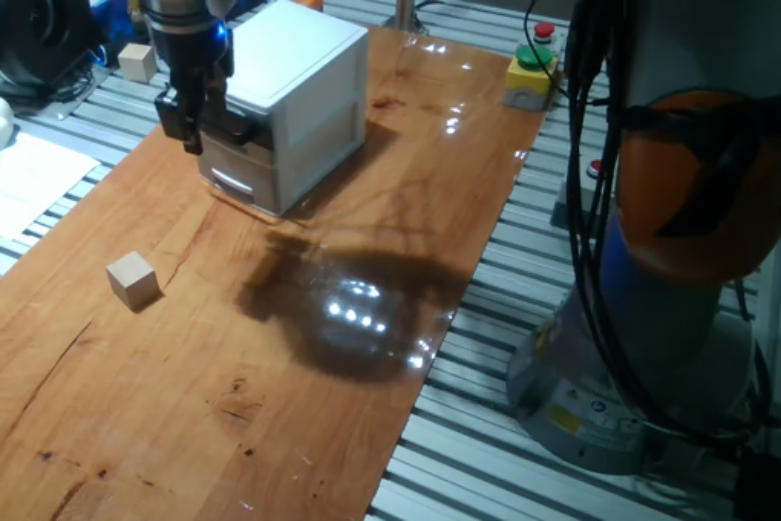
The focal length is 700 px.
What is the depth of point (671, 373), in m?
0.66
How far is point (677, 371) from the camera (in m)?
0.66
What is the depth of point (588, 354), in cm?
68.9
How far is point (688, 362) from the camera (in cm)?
65.1
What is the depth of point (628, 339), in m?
0.66
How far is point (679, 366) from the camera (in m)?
0.65
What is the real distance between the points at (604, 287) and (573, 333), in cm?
5.5
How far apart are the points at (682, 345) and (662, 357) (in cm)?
2.1
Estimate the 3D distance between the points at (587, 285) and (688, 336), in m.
0.10
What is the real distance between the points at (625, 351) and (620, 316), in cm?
3.3
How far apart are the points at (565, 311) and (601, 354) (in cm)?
5.6
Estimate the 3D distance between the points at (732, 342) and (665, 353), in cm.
7.5
